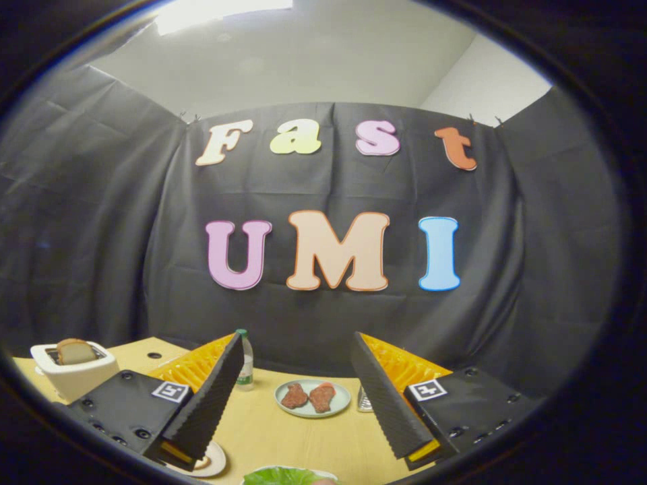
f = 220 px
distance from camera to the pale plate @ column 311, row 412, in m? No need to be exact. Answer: ~0.39 m.
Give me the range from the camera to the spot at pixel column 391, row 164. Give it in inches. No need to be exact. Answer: ~33 in.
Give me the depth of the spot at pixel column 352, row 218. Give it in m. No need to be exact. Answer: ~0.80 m.
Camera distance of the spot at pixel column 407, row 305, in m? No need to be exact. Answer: ~0.71 m.
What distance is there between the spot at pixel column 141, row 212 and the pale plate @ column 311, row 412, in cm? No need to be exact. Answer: ~113 cm.
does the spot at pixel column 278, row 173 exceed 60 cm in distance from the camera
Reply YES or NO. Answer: YES.
